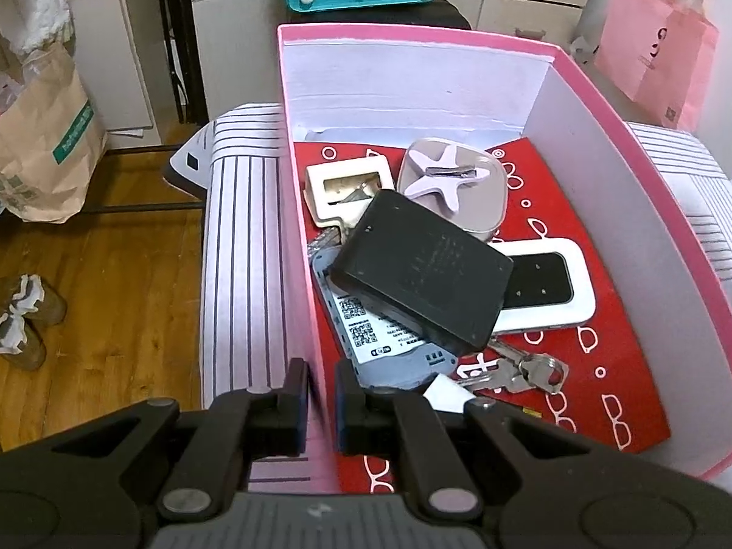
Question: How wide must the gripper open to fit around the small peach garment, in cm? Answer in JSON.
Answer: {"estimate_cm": null}

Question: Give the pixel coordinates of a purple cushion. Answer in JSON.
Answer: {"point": null}

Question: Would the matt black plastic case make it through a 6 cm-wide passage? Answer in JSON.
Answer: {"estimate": false}

